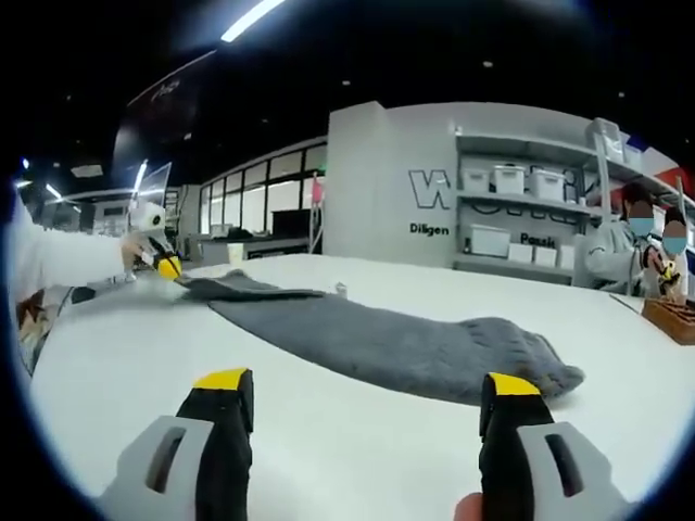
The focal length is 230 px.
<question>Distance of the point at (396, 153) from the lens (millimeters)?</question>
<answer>2532</answer>
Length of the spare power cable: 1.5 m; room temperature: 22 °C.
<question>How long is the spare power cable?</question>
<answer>The spare power cable is 1.5 m long.</answer>
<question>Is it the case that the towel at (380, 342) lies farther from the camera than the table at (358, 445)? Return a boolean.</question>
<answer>True</answer>
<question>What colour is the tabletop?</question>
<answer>White.</answer>
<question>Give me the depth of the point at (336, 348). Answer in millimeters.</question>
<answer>257</answer>
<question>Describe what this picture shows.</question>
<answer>A gripper's two jaws are in front of a folded cloth on a table, with another gripper touching the cloth on the left and people and shelves of bins in the background of a large room.</answer>
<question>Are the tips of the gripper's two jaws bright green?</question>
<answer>No, they're yellow.</answer>
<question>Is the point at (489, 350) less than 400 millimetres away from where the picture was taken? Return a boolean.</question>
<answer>True</answer>
